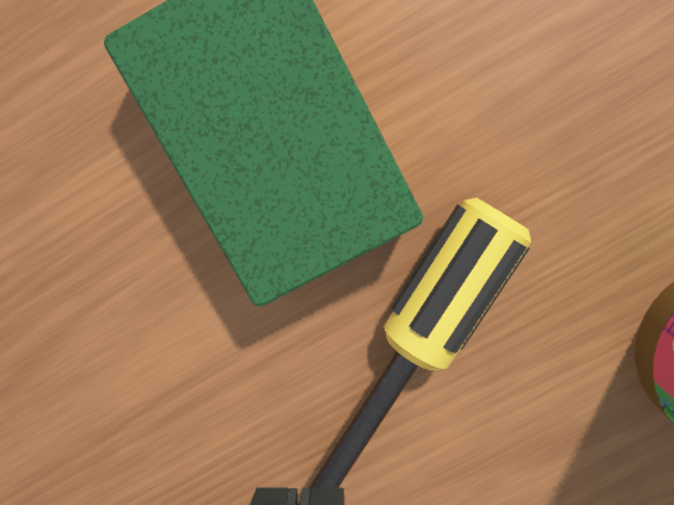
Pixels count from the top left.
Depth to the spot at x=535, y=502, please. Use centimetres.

23.5

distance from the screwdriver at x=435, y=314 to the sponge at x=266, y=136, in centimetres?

7.5

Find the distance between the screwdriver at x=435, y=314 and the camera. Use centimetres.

19.5

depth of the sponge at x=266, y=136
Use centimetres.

18.1

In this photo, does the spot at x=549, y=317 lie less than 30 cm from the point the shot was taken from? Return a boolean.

true

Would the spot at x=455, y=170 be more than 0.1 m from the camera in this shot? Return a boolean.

true

